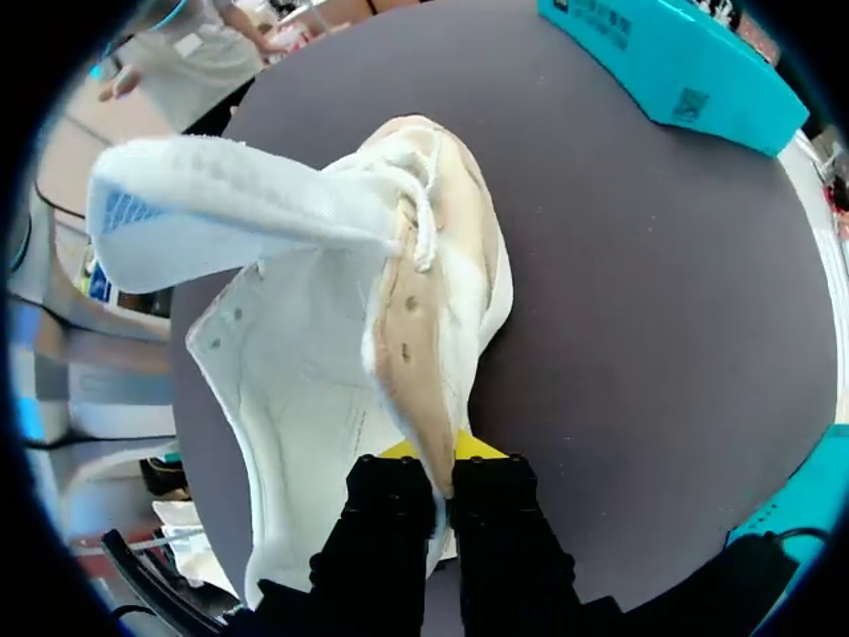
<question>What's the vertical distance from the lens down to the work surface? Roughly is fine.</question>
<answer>It's 7 inches up.</answer>
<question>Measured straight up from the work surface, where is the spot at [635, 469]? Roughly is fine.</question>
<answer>Its height is 0 inches.</answer>
